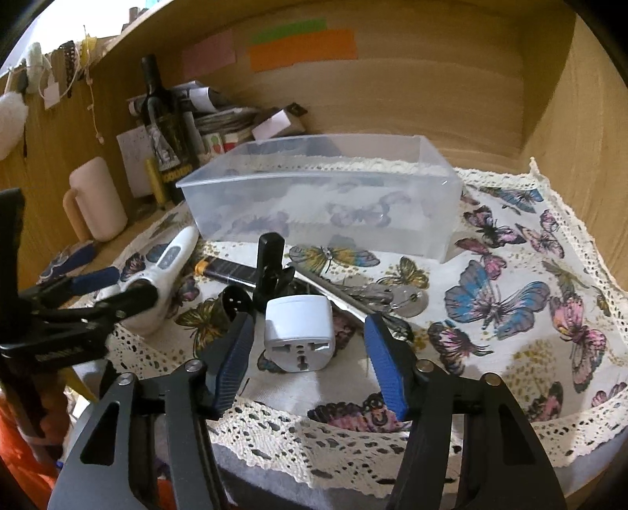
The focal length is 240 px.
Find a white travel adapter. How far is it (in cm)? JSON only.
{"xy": [299, 339], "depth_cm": 11.2}
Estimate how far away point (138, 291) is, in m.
0.14
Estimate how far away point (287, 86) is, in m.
0.37
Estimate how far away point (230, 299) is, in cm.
15.2
